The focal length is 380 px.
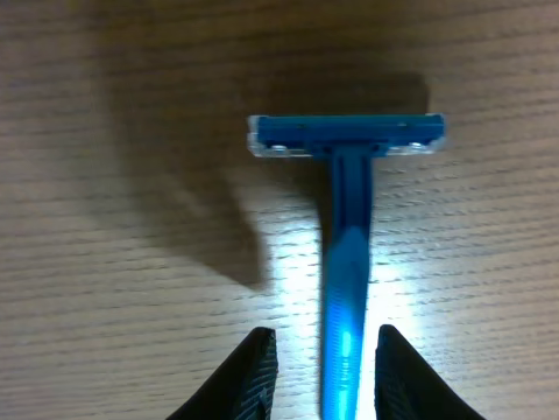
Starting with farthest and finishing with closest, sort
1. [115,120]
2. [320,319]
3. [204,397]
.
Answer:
[320,319] > [115,120] > [204,397]

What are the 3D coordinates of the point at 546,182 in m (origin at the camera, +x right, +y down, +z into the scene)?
(0.072, -0.007, 0.095)

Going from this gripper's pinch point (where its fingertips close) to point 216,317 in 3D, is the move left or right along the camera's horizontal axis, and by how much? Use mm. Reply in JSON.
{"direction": "left", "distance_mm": 27}

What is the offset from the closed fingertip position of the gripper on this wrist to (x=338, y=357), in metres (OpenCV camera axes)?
(0.007, 0.005, 0.004)

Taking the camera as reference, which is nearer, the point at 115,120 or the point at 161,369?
the point at 115,120

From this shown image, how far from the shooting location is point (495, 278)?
0.107m

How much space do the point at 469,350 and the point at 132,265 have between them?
108 mm

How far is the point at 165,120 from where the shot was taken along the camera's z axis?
0.294 ft

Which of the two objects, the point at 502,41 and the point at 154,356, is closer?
the point at 502,41

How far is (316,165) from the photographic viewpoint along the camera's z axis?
9.3cm

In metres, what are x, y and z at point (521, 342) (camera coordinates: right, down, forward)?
(0.081, 0.044, 0.118)

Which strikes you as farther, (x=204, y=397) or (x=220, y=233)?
(x=220, y=233)

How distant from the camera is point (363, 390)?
0.412ft

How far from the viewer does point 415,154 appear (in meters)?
0.092

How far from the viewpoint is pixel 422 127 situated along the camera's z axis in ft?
0.257

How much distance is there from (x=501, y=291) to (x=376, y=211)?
5.0 cm

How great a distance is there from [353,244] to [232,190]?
0.110 ft

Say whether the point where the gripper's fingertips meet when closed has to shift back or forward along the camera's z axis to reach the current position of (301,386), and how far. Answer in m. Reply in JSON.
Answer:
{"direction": "forward", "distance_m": 0.031}

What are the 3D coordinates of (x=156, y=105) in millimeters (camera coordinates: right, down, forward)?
(-27, -24, 88)

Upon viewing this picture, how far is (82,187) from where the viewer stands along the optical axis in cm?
9.7

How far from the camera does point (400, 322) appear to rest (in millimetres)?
114

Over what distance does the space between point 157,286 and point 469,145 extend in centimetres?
9.1

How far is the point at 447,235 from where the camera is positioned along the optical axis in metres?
0.102

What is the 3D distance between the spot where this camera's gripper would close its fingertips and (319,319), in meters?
0.019

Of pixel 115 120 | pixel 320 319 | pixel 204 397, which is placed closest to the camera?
pixel 204 397

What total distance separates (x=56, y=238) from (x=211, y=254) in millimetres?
39

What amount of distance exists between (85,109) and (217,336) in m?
0.071
